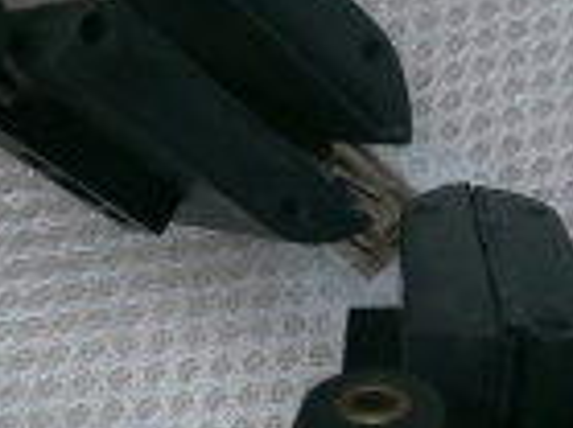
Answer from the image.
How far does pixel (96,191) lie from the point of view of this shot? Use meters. Pixel (96,191) sits about 0.089 meters away.
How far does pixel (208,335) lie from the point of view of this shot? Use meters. Pixel (208,335) sits about 0.115 meters away.
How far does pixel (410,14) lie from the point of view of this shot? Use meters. Pixel (410,14) sits about 0.124 meters away.
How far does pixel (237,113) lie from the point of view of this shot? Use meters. Pixel (237,113) sits about 0.088 meters away.
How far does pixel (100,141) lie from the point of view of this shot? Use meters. Pixel (100,141) sits about 0.087 meters away.
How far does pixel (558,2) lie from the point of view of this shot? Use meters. Pixel (558,2) sits about 0.122 meters away.
